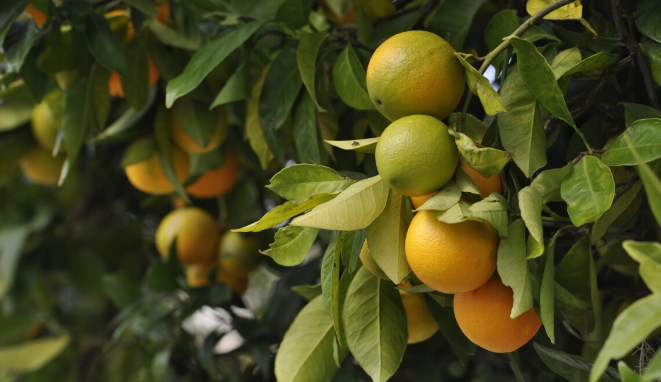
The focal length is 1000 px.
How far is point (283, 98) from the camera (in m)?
0.978
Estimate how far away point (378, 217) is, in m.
0.794
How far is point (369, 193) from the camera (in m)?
0.770
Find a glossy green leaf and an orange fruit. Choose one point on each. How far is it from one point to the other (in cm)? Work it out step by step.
Glossy green leaf: pixel (522, 125), depth ~ 79.1 cm
Orange fruit: pixel (415, 76), depth ~ 77.3 cm
Gap across the image ~ 9.3 cm
Depth gap = 79.1 - 77.3 = 1.8 cm
Straight-line distance = sqrt(gap across the image**2 + depth gap**2) = sqrt(9.3**2 + 1.8**2) = 9.5 cm
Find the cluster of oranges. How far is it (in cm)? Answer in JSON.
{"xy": [425, 171], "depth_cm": 74.0}
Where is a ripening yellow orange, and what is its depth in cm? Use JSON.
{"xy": [494, 318], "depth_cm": 77.4}
